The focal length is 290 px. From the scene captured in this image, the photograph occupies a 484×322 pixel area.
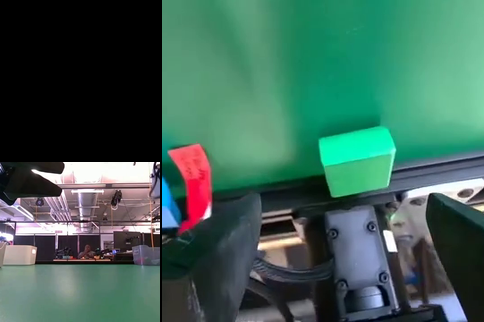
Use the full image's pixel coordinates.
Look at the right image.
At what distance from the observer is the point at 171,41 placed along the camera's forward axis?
9.0 cm

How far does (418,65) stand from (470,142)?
8.9 cm

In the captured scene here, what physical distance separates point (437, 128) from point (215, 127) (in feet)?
0.387

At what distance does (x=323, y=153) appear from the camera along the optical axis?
142 millimetres

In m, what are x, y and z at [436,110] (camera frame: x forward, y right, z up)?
(0.149, 0.059, 0.026)

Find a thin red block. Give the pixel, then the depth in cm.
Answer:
(192, 177), 14.4 cm

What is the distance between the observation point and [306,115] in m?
0.133

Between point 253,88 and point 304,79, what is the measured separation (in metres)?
0.020

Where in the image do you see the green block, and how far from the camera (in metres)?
(357, 160), 0.138 metres

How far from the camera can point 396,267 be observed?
153 mm

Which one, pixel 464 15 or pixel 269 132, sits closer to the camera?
pixel 464 15

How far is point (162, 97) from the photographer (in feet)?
0.355

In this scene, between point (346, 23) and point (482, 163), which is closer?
point (346, 23)

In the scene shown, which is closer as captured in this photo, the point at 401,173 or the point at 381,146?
the point at 381,146

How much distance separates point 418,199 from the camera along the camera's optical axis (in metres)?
0.182

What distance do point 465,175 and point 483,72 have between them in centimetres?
7.5

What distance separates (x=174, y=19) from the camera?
0.085 meters

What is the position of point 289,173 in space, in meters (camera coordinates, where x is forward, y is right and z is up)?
(0.174, -0.020, -0.007)

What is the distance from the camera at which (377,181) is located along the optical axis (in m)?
0.160
